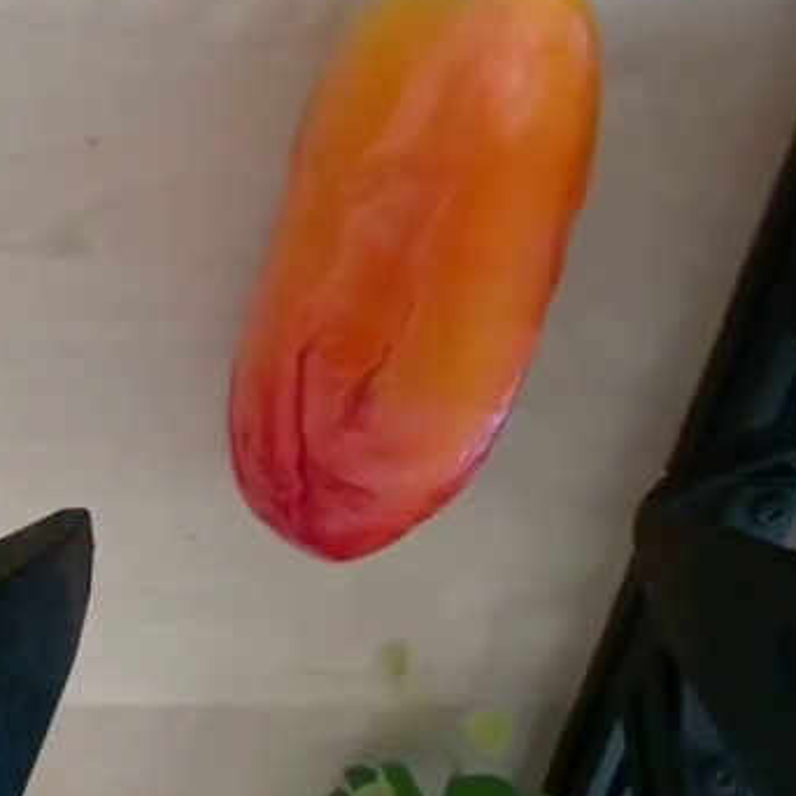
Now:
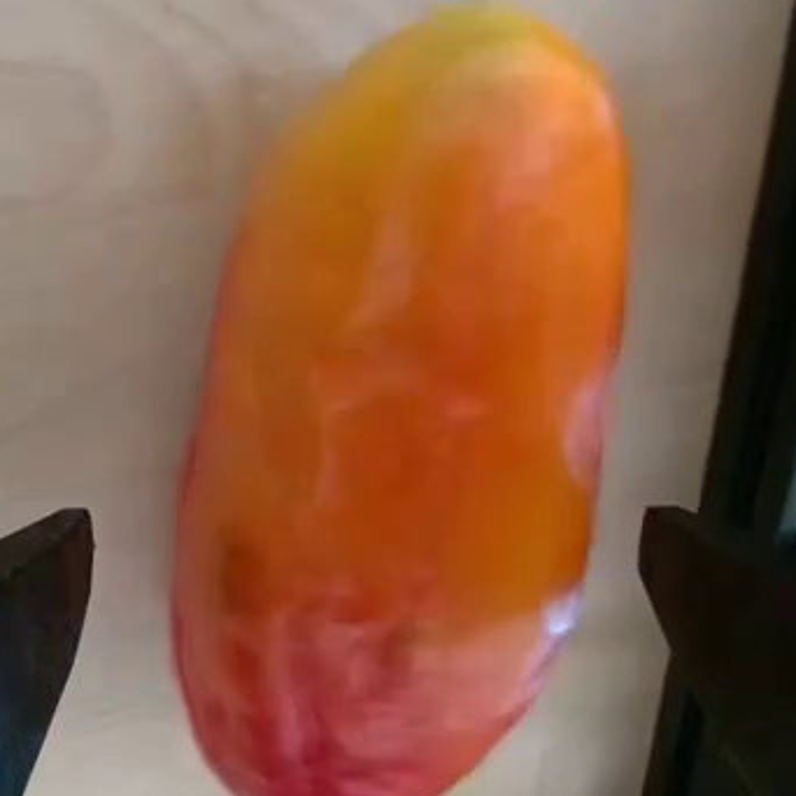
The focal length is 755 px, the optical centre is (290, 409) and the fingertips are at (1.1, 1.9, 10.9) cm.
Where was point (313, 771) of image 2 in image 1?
[301, 477]
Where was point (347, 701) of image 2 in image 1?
[327, 426]
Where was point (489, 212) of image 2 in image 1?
[477, 95]
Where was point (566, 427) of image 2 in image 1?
[519, 251]
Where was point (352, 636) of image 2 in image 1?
[338, 377]
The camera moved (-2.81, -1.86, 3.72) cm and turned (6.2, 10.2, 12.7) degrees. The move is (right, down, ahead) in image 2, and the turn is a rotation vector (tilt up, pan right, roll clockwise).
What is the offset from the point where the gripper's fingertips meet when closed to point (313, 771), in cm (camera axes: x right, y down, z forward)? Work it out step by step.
Match in image 1: (301, 477)
Lens distortion: small
Corrected for the turn = (301, 477) rotated by (-6.2, -10.2, -12.7) degrees = (190, 572)
Disparity in y = 572 − 771 = -199 px
Pixels from centre = 572 − 409 = 163 px
Depth = (focal length × move down − pixels from centre × move ahead) ÷ disparity = (755 × (-1.86) − 163 × 3.72) ÷ (-199) = (-1404.3 − 606.36) ÷ (-199) = -2010.66 ÷ (-199) = 10.1 cm
Right of the camera = (x − centre x) × depth ÷ focal length = (313 − 290) × 10.1 ÷ 755 = 0.3 cm
Down from the camera = (y − centre y) × depth ÷ focal length = (771 − 409) × 10.1 ÷ 755 = 4.8 cm
Offset = (right, down, depth) − fingertips = (0.3, 4.8, 10.1) − (1.1, 1.9, 10.9) = (-0.8, 2.9, -0.8) cm
Would the fingertips close on that exact spot? no
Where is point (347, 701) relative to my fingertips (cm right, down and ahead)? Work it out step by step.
Match in image 1: (327, 426)
Lens distortion: small
Corrected for the turn = (327, 426) rotated by (-6.2, -10.2, -12.7) degrees = (205, 515)
Disparity in y = 515 − 701 = -186 px
Pixels from centre = 515 − 409 = 106 px
Depth = (focal length × move down − pixels from centre × move ahead) ÷ disparity = (755 × (-1.86) − 106 × 3.72) ÷ (-186) = (-1404.3 − 394.32) ÷ (-186) = -1798.62 ÷ (-186) = 9.7 cm
Right of the camera = (x − centre x) × depth ÷ focal length = (347 − 290) × 9.7 ÷ 755 = 0.7 cm
Down from the camera = (y − centre y) × depth ÷ focal length = (701 − 409) × 9.7 ÷ 755 = 3.8 cm
Offset = (right, down, depth) − fingertips = (0.7, 3.8, 9.7) − (1.1, 1.9, 10.9) = (-0.4, 1.9, -1.2) cm
Would the fingertips close on that exact spot? maybe
